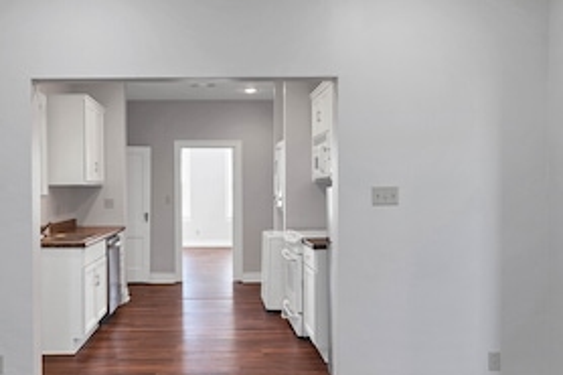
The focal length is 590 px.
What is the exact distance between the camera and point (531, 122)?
12.1 ft

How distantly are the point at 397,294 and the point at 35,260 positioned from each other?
2181 mm

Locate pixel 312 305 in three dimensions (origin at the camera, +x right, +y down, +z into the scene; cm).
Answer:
(23, 94, 474)

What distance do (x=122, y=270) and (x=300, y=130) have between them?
2.63m

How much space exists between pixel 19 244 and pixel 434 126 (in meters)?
2.55

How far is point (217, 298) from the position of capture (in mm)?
7201

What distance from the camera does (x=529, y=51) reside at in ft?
12.1

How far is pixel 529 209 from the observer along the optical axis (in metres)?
3.68

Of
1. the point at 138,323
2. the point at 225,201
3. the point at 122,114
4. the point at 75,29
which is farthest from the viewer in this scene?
the point at 225,201

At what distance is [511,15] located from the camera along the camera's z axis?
12.0ft

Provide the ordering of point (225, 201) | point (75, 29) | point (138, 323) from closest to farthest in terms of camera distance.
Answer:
1. point (75, 29)
2. point (138, 323)
3. point (225, 201)

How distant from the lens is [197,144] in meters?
8.93

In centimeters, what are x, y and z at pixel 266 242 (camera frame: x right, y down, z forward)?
(-20, 62, 662)

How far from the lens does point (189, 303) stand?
273 inches

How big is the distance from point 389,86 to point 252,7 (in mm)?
933

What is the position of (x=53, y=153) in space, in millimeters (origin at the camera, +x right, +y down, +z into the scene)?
(-2413, -362, 5942)

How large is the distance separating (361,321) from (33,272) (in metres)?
1.98

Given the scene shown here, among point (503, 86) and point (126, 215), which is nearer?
point (503, 86)

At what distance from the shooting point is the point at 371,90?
3567 mm

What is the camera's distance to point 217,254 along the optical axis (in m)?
12.0

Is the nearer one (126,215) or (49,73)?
(49,73)

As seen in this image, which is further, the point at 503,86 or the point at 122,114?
the point at 122,114

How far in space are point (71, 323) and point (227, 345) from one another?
1.33 meters
